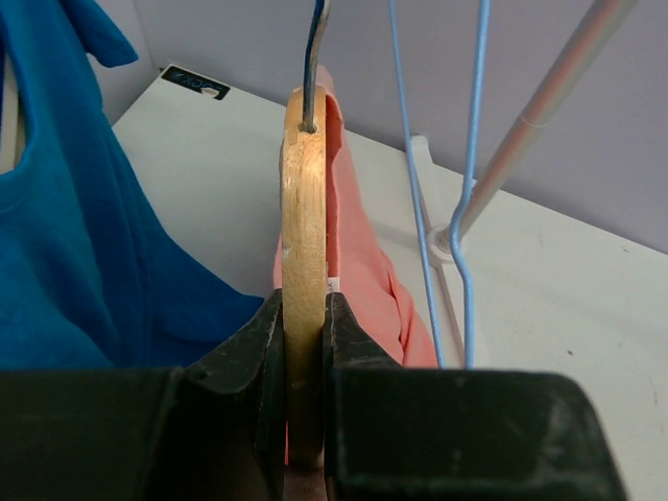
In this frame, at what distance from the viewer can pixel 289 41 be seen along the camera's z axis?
577 mm

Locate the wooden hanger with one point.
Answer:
(306,208)

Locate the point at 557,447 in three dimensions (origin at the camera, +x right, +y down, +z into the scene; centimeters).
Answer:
(1.7, 1.5, 3.1)

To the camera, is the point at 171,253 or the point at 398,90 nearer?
the point at 171,253

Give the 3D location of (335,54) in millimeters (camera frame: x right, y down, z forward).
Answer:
(13, -279, 570)

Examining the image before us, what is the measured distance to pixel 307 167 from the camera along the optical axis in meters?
0.106

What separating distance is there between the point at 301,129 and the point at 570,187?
0.615 meters

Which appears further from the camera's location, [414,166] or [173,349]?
[414,166]

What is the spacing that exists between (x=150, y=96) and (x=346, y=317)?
657mm

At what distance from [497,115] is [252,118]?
36.3 cm

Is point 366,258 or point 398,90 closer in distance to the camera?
point 366,258

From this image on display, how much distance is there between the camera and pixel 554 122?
52.7 cm

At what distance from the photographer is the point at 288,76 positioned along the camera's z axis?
629 mm

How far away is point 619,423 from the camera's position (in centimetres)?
48.7

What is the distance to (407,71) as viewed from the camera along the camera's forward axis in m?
0.549

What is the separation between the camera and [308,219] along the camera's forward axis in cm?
10.5

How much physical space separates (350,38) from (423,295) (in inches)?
13.96

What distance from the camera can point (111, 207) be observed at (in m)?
0.343
